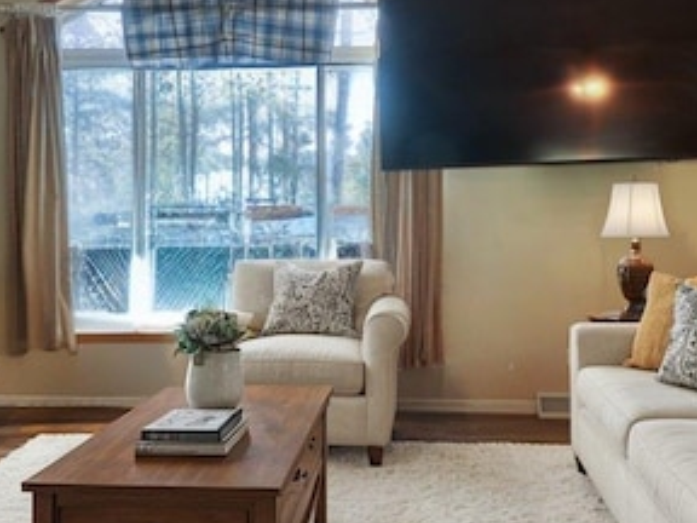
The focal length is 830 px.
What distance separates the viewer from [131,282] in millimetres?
4685

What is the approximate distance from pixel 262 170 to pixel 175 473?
280 cm

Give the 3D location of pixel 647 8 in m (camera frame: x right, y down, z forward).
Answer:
(1.35, -1.15, 3.71)

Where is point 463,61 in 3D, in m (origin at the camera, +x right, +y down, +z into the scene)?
(0.56, -0.98, 3.99)

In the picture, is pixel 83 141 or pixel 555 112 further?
pixel 83 141

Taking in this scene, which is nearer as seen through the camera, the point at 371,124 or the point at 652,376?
the point at 652,376

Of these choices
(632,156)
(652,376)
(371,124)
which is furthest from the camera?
(371,124)

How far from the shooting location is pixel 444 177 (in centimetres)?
444

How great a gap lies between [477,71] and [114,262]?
89.7 inches

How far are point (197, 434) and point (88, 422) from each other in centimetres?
236

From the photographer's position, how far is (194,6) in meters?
4.45

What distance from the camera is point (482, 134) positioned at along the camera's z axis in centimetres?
400

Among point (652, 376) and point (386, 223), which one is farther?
point (386, 223)

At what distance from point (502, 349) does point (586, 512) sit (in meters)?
1.53

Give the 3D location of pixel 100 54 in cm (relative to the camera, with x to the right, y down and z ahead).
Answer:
(-141, -118, 457)

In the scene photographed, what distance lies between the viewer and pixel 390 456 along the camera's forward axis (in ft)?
12.1

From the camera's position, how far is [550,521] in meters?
2.94

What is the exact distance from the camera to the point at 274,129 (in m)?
4.59

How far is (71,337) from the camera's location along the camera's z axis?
4508mm

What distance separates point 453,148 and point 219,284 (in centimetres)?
156

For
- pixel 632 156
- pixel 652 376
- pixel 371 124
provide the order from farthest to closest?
pixel 371 124 > pixel 632 156 > pixel 652 376

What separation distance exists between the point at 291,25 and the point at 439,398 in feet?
7.11

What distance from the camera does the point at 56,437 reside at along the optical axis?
3.98 meters
